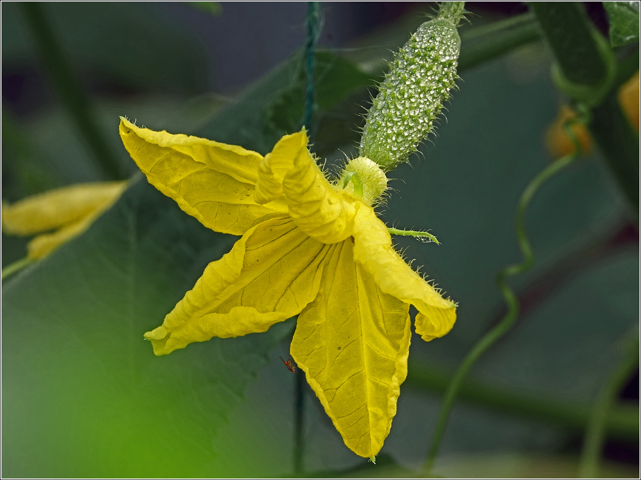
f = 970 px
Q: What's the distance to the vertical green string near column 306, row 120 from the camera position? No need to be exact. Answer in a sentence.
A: The vertical green string near column 306, row 120 has a depth from the camera of 131 mm.
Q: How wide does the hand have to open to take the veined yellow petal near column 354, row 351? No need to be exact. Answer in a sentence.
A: From the image, the width of the veined yellow petal near column 354, row 351 is estimated at 14 mm.
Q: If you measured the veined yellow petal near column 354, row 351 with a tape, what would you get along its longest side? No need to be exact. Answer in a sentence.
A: End to end, the veined yellow petal near column 354, row 351 spans about 25 mm.
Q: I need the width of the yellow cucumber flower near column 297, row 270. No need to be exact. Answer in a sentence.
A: The width across the yellow cucumber flower near column 297, row 270 works out to 45 mm.
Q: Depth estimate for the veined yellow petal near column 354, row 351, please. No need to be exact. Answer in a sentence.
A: Measured from the camera, the veined yellow petal near column 354, row 351 is 114 mm away.
